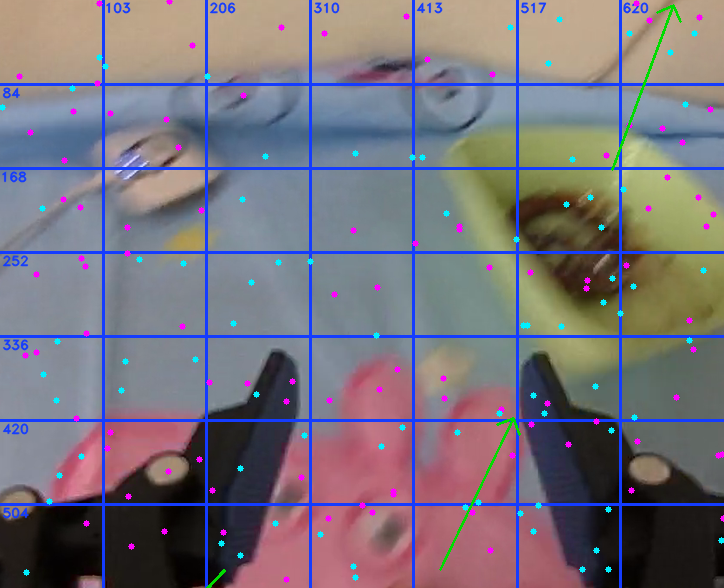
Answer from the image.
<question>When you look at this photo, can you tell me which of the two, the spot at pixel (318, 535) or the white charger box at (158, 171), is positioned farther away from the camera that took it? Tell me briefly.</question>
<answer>The white charger box at (158, 171), it's more distant.</answer>
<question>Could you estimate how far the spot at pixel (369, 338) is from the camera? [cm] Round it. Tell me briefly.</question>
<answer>Its depth is about 28 centimeters.</answer>
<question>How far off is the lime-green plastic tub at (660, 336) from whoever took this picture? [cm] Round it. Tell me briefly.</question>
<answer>I'd estimate 23 centimeters.</answer>
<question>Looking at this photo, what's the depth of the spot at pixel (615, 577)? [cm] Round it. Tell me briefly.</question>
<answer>Roughly 6 centimeters from the viewpoint.</answer>
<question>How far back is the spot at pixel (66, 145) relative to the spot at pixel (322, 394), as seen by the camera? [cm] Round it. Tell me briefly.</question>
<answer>Looks like 8 centimeters.</answer>
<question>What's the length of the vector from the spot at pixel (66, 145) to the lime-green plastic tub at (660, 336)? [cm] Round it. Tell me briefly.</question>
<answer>Looks like 39 centimeters.</answer>
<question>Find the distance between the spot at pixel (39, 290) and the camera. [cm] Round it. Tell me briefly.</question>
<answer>Its depth is about 27 centimeters.</answer>
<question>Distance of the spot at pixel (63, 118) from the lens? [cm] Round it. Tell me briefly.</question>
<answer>Maybe 32 centimeters.</answer>
